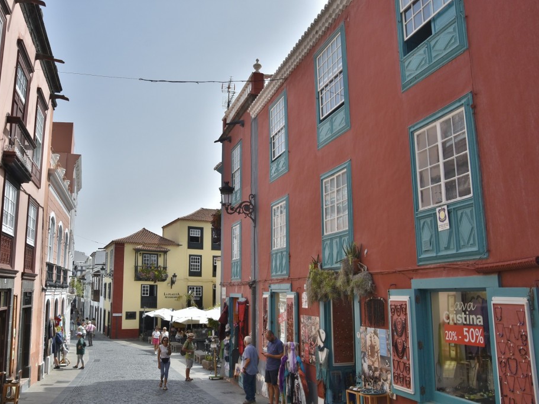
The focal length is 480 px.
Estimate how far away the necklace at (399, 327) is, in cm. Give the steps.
Edges: (400, 319), (399, 337)
Physical size ~ 28.6 cm
Size in the image = sqrt((400 - 399)**2 + (337 - 319)**2) = 18 px
Depth = focal length * physical size / size in the image = 480 * 28.6 / 18 = 762.7 cm
